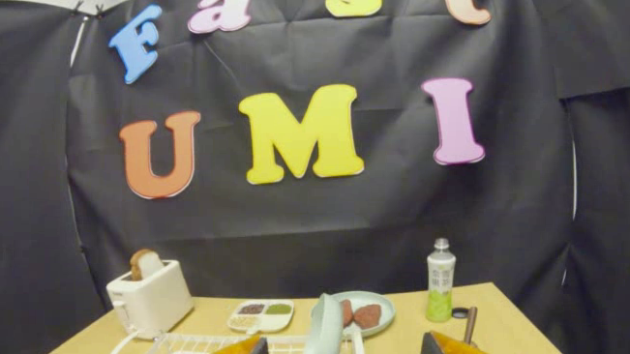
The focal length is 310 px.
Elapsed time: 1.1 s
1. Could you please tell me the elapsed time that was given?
1.1 s
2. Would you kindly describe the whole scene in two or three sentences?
A light wooden table stands before a black fabric backdrop with large colourful letters on it, including an orange U, a yellow M and a pink I. On the table are a white toaster with bread in it, a white divided dish, a pale plate holding brown food, and a clear and green bottle with a grey cap. Parts of yellow and black gripper fingers appear at the bottom edge.
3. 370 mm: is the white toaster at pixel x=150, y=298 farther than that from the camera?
Yep.
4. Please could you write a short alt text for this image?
Table with a toaster, food and a bottle before a black backdrop with colourful letters.
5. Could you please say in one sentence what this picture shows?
It shows a light wooden table with a white toaster, a divided dish, a plate of brown food and a bottle, in front of a black cloth decorated with colourful letters.
